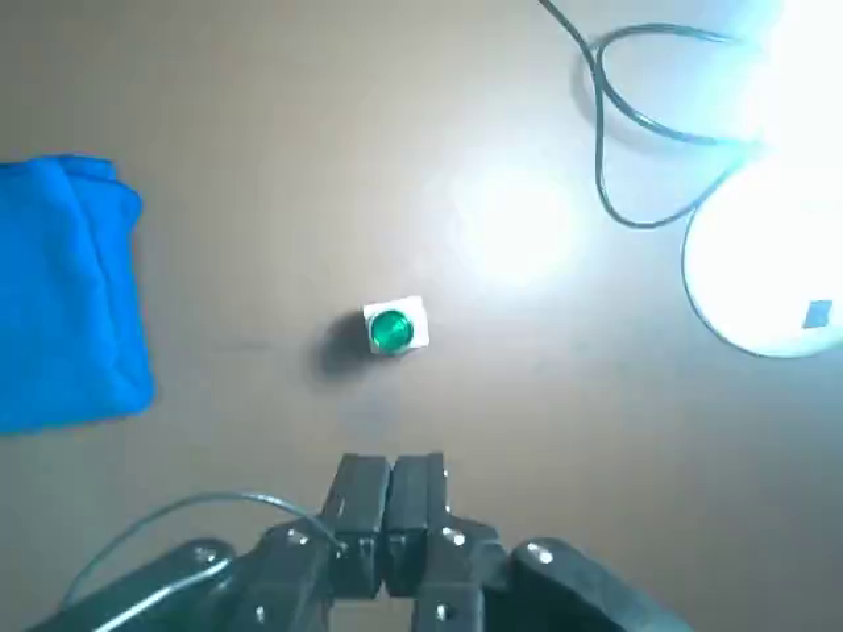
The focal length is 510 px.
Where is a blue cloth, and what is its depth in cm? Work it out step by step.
Position in the image: (58, 290)
Opposite edges: (77, 156), (77, 423)
Span in the image = 423 - 156 = 267 px
Physical span ~ 17.9 cm
Distance = focal length * physical span / span in the image = 510 * 17.9 / 267 = 34.2 cm
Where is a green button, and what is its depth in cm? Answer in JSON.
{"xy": [391, 331], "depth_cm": 28.1}
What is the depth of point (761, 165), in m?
0.340
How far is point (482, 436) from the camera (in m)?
0.368
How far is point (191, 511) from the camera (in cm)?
37.3
